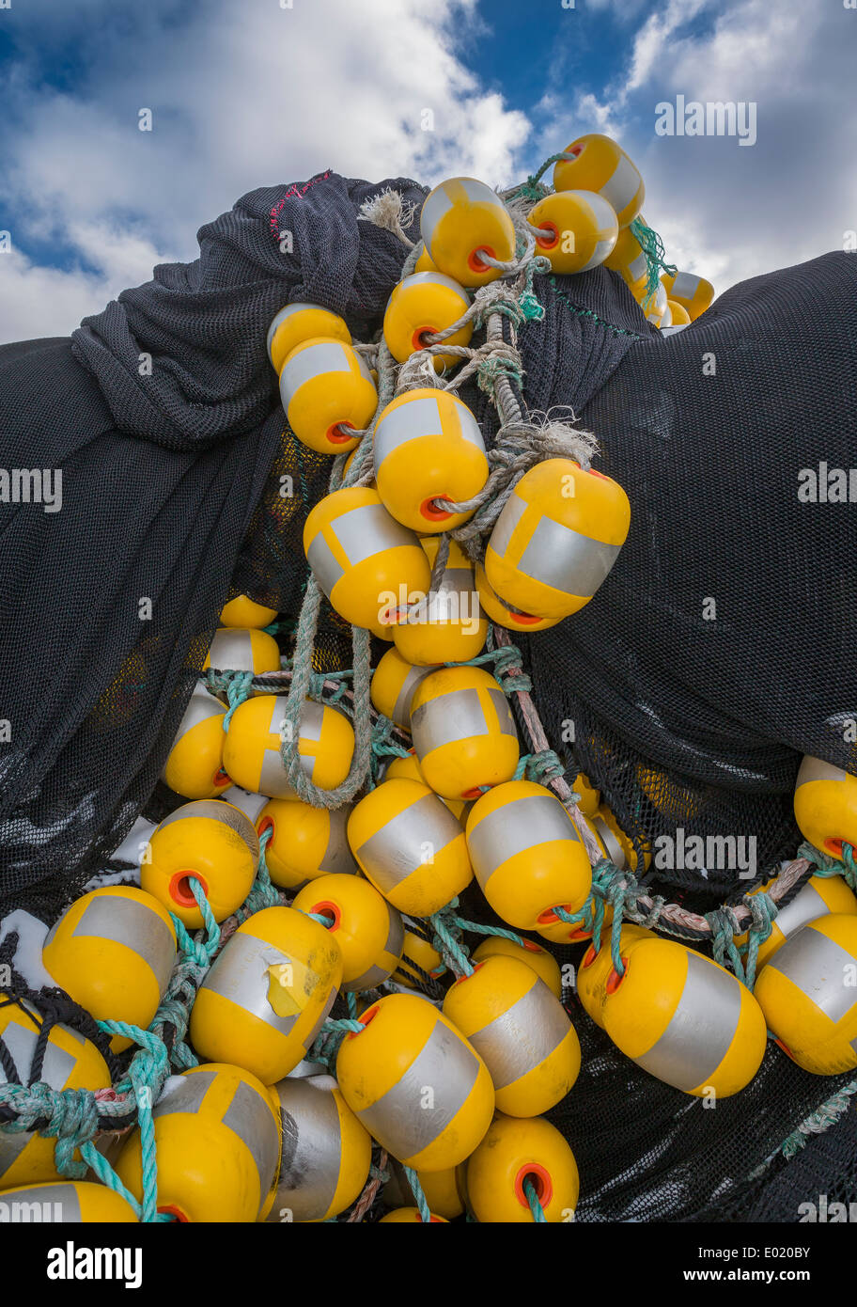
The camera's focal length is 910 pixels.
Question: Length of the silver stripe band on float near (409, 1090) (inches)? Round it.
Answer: 5 inches end to end.

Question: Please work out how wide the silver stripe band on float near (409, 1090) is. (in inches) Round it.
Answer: Probably around 3 inches.

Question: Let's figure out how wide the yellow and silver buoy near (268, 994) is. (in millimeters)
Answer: The yellow and silver buoy near (268, 994): about 132 millimeters.

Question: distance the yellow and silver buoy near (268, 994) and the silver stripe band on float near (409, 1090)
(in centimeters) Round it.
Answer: The distance is about 18 centimeters.

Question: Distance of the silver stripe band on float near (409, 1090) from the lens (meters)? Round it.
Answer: Around 0.93 meters.

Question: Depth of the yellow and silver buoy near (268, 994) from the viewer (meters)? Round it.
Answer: Roughly 0.95 meters from the viewpoint.

